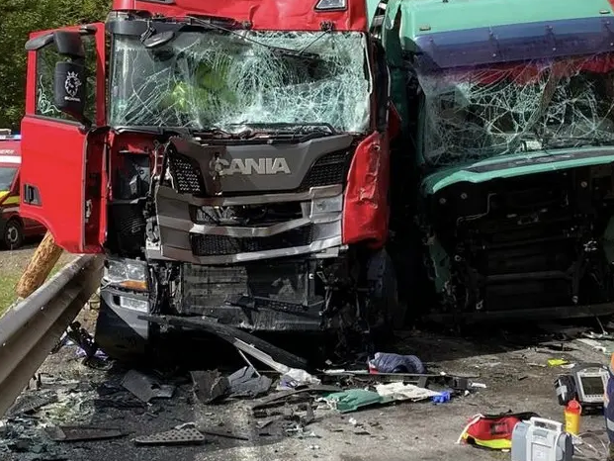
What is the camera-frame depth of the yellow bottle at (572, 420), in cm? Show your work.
Opposite edges: (573, 399), (571, 435)
Physical span across the view ≈ 20.9 cm
Apparent span = sqrt((573 - 571)^2 + (435 - 399)^2) = 36 px
Focal length ≈ 900 px
Depth = focal length * physical span / apparent span = 900 * 20.9 / 36 = 522.5 cm
